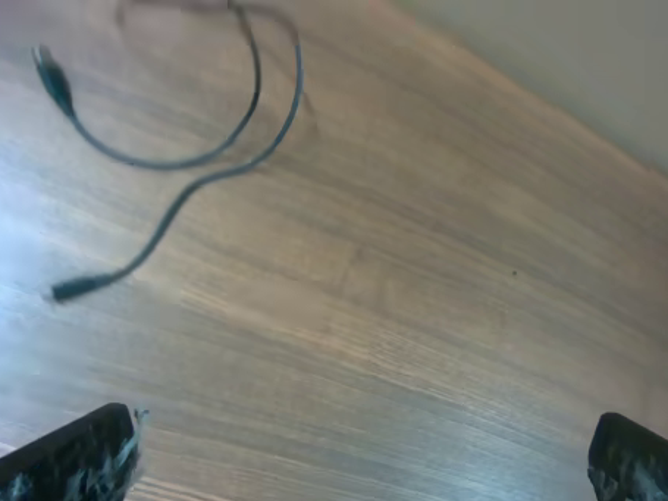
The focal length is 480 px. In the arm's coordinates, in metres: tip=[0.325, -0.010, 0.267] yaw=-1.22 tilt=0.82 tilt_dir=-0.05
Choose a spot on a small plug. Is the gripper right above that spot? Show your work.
Small plug: pixel (50, 71)
Going straight down, the gripper lands at: (217, 411)
Offset right in the picture ≈ -0.145 m
Offset up in the picture ≈ 0.244 m
Picture right, in the arm's axes = (cos(yaw), sin(yaw)) = (cos(-1.22), sin(-1.22)) = (0.344, -0.939)
Picture up, in the arm's axes = (-sin(yaw), cos(yaw)) = (0.939, 0.344)
Move = offset right × picture right + offset up × picture up = -0.145 × (0.344, -0.939) + 0.244 × (0.939, 0.344) = (0.179, 0.220) m
New position = tip + move = (0.325, -0.010) + (0.179, 0.220) = (0.504, 0.210) m
Length of the move = √(0.179² + 0.220²) = 0.284 m
Lined up (within 0.02 m)? 0.284 ≥ 0.02, so no
